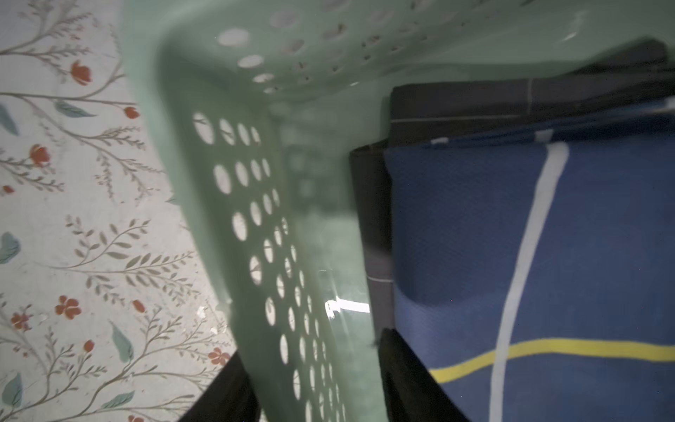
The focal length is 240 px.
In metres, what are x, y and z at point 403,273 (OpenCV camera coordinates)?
(0.036, 0.030, 0.116)

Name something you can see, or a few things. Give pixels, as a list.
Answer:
- pale mint-green perforated plastic basket [237,182]

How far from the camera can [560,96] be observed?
106mm

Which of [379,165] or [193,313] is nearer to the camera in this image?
[379,165]

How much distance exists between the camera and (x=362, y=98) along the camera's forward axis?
125 millimetres

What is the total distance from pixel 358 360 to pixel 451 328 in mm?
78

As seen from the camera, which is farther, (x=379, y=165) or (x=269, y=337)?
(x=379, y=165)

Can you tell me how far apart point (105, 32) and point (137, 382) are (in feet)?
0.714

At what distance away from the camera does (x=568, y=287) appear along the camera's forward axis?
104mm

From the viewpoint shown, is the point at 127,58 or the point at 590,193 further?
the point at 127,58

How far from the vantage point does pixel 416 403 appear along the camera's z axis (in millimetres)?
65

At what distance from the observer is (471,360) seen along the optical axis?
0.119 metres

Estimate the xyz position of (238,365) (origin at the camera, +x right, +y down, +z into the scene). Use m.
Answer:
(-0.028, 0.046, 0.073)

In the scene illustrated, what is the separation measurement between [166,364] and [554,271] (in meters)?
0.241

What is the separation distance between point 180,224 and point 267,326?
0.343ft

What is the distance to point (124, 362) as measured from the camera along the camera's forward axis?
17.2 centimetres

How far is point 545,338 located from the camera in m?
0.114

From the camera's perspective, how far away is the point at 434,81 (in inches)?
4.62
